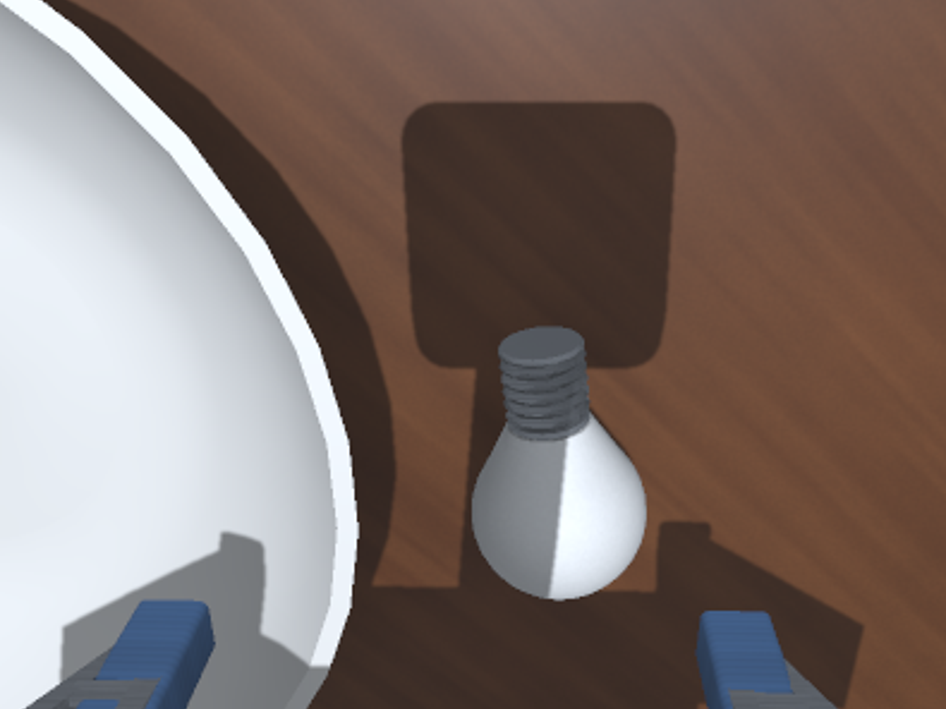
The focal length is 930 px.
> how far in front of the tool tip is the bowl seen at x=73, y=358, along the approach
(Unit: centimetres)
4.4cm
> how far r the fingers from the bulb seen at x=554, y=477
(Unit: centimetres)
2.9cm
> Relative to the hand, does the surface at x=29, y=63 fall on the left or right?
left
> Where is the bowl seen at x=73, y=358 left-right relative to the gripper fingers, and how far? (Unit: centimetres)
left by 6.8cm
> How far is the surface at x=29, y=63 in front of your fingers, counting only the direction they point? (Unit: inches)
1.0in
